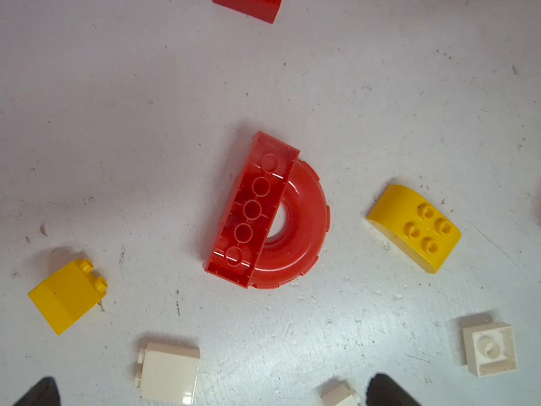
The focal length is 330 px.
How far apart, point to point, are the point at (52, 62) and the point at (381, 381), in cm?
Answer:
About 26.2 centimeters.
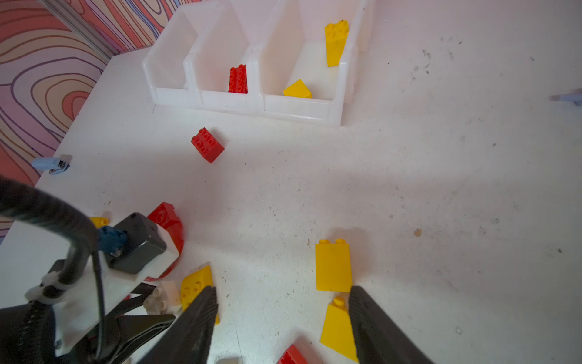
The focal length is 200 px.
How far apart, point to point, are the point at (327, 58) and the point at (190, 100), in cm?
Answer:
About 23.6 centimeters.
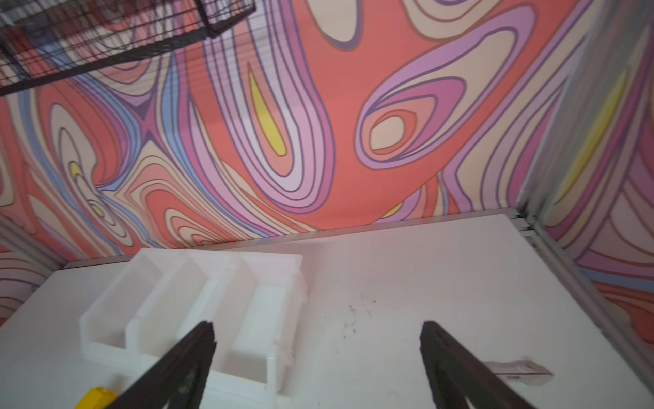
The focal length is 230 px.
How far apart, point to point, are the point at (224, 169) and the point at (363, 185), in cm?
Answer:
About 28.5 centimeters.
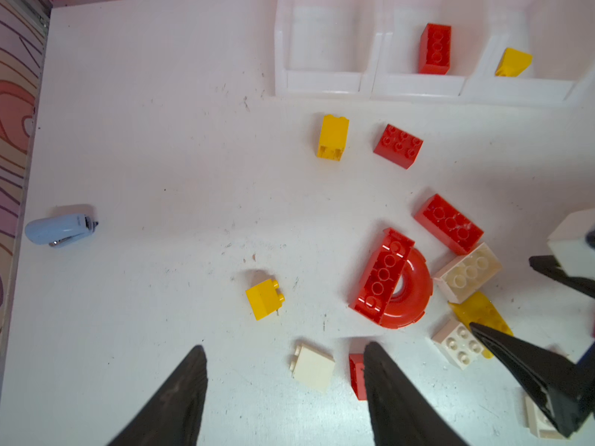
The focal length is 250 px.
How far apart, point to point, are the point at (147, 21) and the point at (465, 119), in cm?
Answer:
About 48.7 centimeters.
